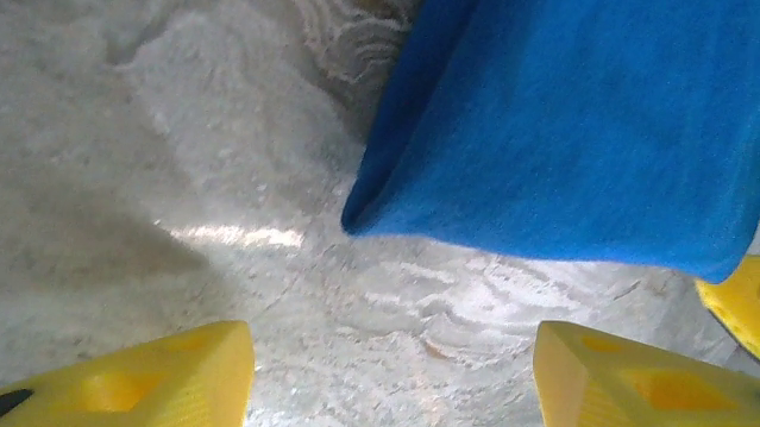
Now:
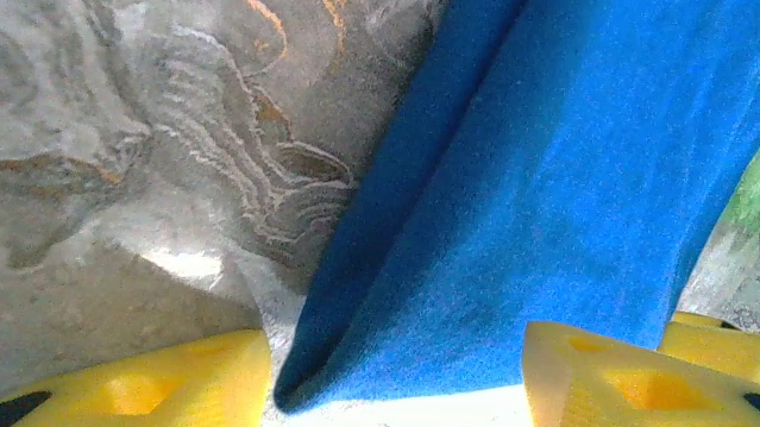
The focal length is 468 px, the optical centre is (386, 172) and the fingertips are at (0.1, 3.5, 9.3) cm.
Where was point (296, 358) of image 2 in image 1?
[356, 196]
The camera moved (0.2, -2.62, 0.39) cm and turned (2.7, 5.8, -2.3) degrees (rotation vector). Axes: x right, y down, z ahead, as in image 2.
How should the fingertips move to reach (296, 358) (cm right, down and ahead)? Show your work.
Match in image 1: (356, 196)
Lens distortion: small
Corrected for the turn = (356, 196) rotated by (-2.7, -5.8, 2.3) degrees = (306, 216)
Parallax in y = 216 - 358 = -142 px
Pixels from centre = 216 - 172 = 44 px
Depth = (focal length * move down - pixels from centre * move ahead) / parallax = (468 * (-2.62) - 44 * 0.39) / (-142) = (-1226.16 - 17.16) / (-142) = -1243.32 / (-142) = 8.8 cm
Right of the camera = (x - centre x) * depth / focal length = (296 - 386) * 8.8 / 468 = -1.7 cm
Down from the camera = (y - centre y) * depth / focal length = (358 - 172) * 8.8 / 468 = 3.5 cm
Offset = (right, down, depth) - fingertips = (-1.7, 3.5, 8.8) - (0.1, 3.5, 9.3) = (-1.8, 0.0, -0.5) cm
Between the fingers? yes
